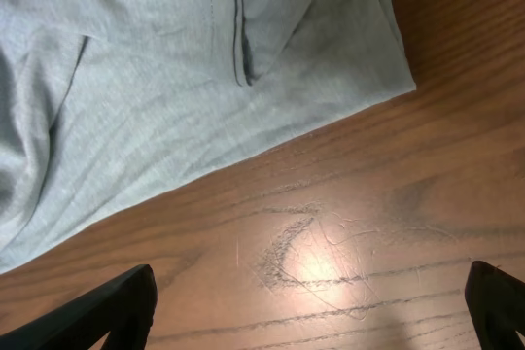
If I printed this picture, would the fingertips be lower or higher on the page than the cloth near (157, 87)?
lower
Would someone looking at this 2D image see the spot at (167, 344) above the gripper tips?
no
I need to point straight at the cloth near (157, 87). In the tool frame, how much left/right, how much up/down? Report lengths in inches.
3.8 inches to the left, then 1.5 inches up
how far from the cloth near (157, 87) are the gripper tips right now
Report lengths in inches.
6.7 inches
